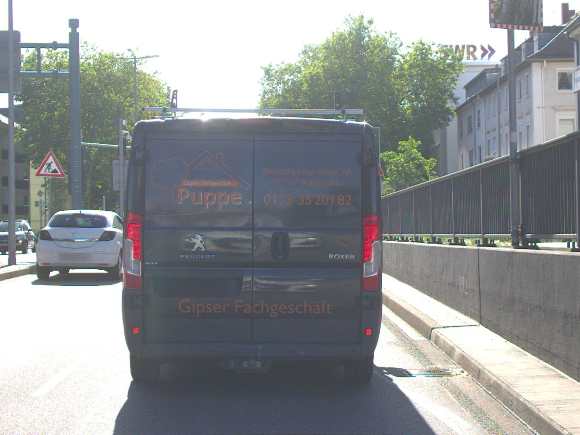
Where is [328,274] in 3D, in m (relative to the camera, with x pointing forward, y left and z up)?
(9.44, -0.30, -0.43)

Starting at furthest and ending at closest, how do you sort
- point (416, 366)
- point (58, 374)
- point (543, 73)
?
1. point (543, 73)
2. point (416, 366)
3. point (58, 374)

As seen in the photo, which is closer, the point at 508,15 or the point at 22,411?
the point at 22,411

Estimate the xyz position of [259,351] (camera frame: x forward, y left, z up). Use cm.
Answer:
(934, 23, -100)

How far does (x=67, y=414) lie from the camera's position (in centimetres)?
894

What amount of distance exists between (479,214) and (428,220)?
5.52 metres

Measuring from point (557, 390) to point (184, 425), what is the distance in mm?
2805

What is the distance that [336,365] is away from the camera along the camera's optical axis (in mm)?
9310

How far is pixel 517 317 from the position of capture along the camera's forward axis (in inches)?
477

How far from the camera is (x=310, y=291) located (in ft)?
30.6

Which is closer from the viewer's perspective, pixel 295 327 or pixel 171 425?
pixel 171 425

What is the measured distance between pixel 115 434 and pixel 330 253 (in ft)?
7.27

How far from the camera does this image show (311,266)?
9.37 meters

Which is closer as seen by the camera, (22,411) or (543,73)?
(22,411)

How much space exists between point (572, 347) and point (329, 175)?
235 centimetres

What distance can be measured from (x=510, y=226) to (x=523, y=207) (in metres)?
1.47

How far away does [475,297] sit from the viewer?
14.6 metres

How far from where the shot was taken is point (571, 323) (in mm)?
9840

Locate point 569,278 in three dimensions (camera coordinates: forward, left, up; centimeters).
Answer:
(966, -217, -47)

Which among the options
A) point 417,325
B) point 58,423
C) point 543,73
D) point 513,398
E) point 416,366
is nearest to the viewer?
point 58,423

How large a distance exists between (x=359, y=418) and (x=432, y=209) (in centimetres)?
1303

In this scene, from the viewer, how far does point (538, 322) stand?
10.9 meters

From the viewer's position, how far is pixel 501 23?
11.9 meters
